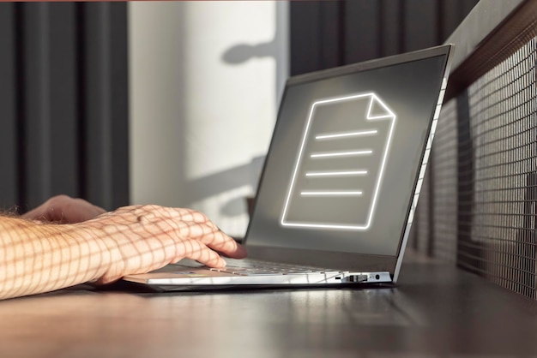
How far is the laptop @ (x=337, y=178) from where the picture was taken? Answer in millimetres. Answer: I'd say 1072 mm.
